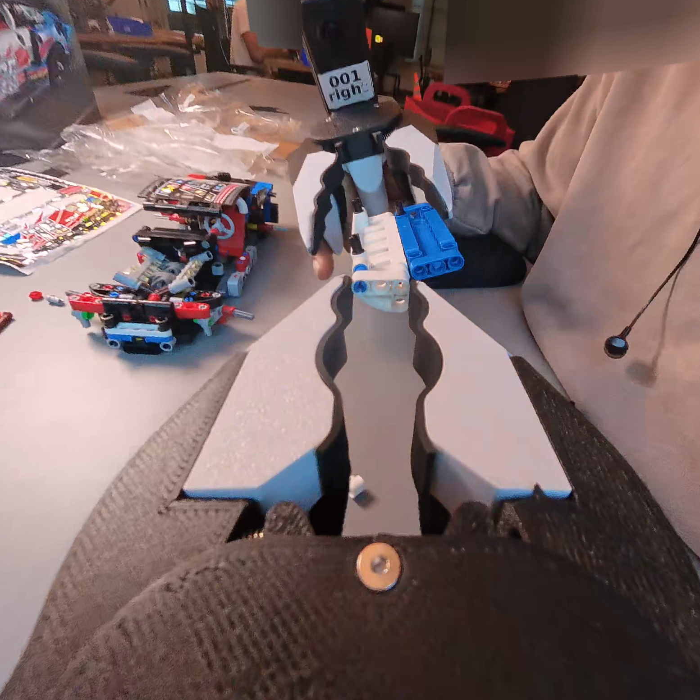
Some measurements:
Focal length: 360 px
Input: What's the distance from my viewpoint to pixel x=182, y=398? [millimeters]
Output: The camera is 233 millimeters from pixel x=182, y=398.
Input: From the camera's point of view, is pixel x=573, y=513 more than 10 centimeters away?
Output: No.
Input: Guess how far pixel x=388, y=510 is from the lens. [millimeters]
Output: It's roughly 187 millimeters from the lens.
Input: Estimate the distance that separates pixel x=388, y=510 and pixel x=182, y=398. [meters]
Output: About 0.138 meters.
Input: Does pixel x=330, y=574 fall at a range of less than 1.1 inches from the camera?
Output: No.
